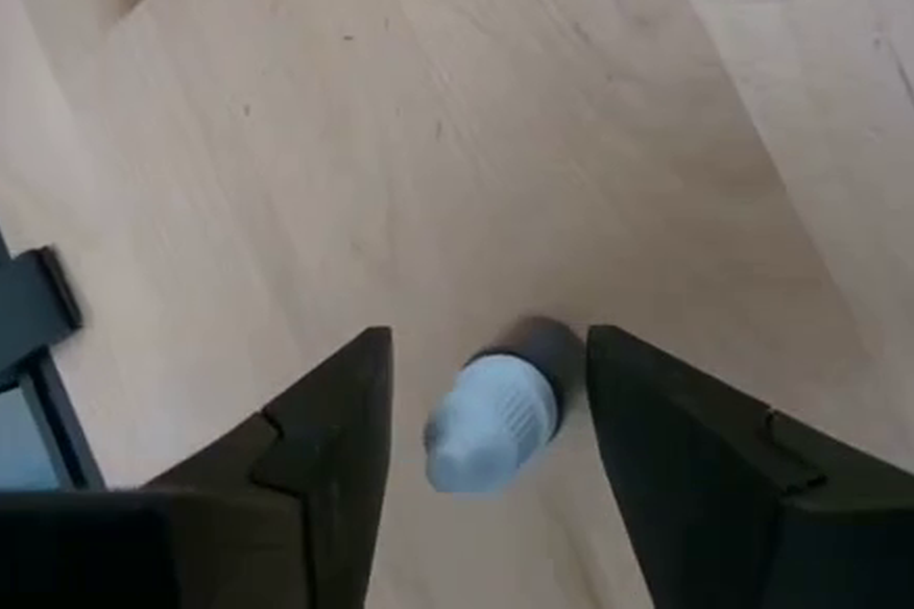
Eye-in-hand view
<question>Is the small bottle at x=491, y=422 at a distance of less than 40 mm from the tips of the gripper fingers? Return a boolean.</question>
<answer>True</answer>
